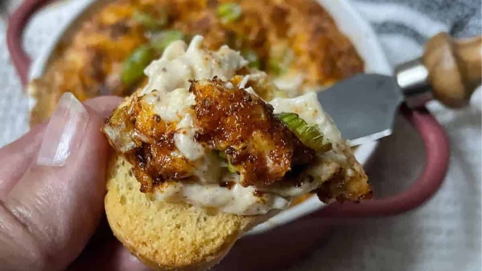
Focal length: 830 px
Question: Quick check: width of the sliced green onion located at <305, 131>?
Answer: 0.5 centimeters

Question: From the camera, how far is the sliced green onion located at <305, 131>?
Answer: 20.1 centimeters

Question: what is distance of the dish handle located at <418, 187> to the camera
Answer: 27.1 centimeters

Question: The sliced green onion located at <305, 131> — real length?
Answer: 1.5 centimeters

